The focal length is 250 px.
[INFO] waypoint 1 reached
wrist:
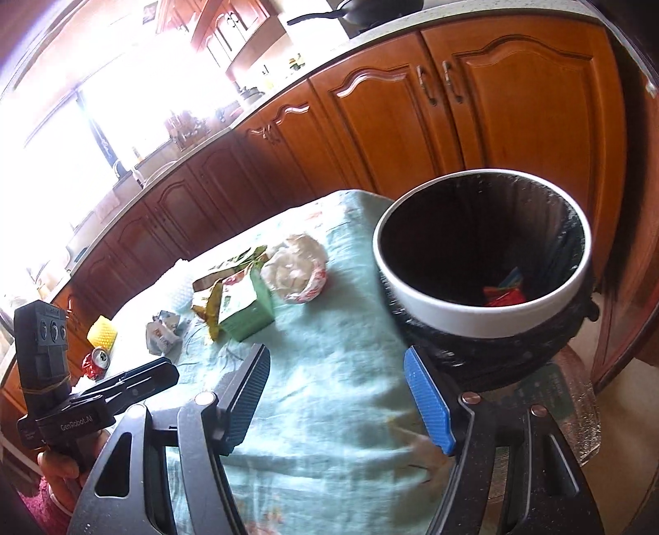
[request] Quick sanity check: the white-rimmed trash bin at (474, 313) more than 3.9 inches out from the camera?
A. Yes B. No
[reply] A
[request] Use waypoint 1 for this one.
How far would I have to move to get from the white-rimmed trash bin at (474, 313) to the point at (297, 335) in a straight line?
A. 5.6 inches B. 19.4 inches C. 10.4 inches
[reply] A
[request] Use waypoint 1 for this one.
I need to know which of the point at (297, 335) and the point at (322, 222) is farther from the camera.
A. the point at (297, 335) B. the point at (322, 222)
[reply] B
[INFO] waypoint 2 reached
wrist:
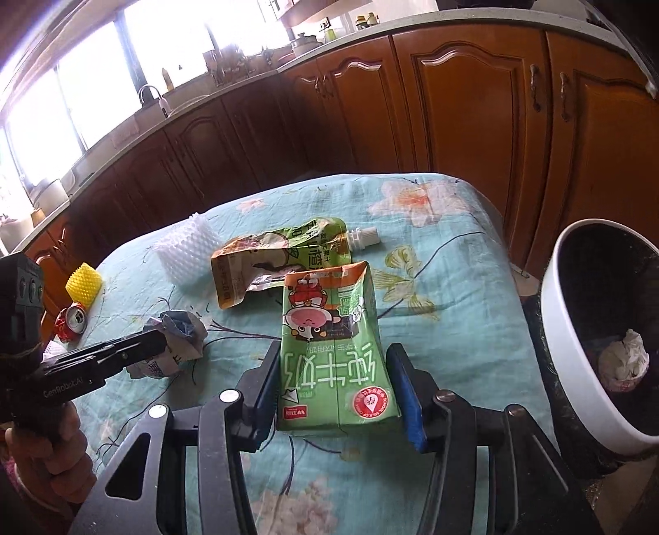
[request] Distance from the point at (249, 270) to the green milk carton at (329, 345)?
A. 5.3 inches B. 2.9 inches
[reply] A
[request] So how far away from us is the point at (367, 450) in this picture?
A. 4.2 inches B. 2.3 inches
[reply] A
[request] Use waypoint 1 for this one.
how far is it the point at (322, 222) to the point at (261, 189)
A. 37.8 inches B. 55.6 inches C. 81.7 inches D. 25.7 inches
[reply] B
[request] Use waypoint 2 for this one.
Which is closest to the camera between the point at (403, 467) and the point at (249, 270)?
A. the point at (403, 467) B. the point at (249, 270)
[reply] A
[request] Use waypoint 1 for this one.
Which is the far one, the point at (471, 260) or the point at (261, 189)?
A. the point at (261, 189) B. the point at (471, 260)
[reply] A
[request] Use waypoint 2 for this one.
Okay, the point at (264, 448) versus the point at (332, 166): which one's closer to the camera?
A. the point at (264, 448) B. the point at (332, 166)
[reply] A
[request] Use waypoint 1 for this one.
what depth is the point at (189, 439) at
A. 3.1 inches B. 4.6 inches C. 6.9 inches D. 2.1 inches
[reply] D
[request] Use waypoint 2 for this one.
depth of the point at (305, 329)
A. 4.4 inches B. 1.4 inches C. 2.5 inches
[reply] A
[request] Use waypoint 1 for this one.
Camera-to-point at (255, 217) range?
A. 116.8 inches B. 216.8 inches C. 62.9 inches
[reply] C
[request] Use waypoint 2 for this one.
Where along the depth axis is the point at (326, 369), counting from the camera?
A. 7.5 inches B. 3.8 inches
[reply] B
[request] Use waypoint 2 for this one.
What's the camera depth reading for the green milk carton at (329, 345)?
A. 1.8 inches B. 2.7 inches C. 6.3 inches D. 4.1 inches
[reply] D
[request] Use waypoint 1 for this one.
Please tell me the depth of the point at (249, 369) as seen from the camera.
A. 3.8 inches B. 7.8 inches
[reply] A
